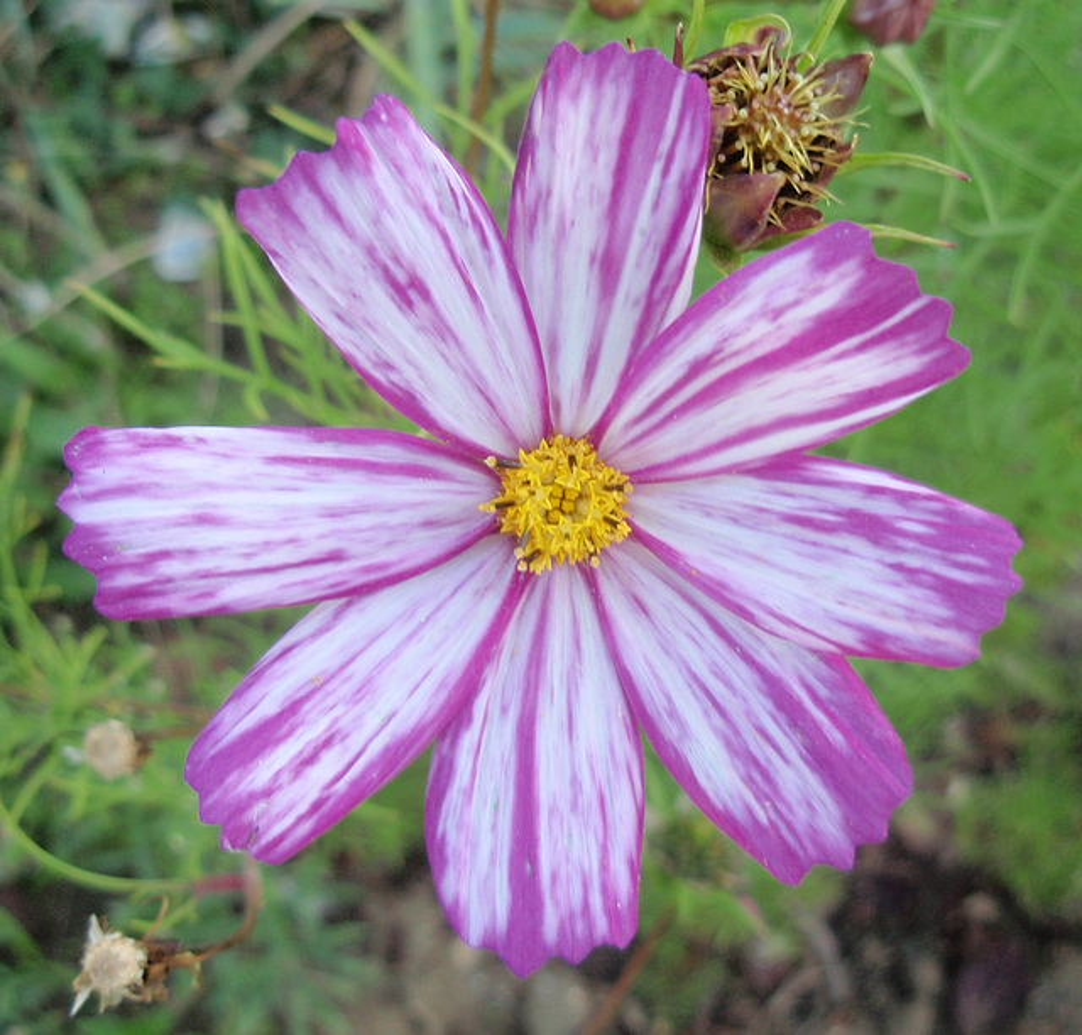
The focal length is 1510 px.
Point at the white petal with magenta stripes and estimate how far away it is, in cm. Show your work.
Location: (262, 513)
Edges: (73, 520), (492, 492)
Apparent size = sqrt((492 - 73)^2 + (520 - 492)^2) = 420 px
Real size: about 3.1 cm
Distance = focal length * real size / apparent size = 1510 * 3.1 / 420 = 11.1 cm
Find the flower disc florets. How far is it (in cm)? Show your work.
Location: (560, 503)
Edges: (482, 504), (626, 520)
Apparent size = sqrt((626 - 482)^2 + (520 - 504)^2) = 145 px
Real size: about 1.2 cm
Distance = focal length * real size / apparent size = 1510 * 1.2 / 145 = 12.5 cm
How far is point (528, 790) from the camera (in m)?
0.12
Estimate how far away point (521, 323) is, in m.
0.11
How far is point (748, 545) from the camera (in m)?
0.12
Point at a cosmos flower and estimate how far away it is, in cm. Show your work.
Location: (555, 518)
Edges: (75, 558), (1008, 525)
Apparent size = sqrt((1008 - 75)^2 + (558 - 525)^2) = 934 px
Real size: about 7.2 cm
Distance = focal length * real size / apparent size = 1510 * 7.2 / 934 = 11.6 cm
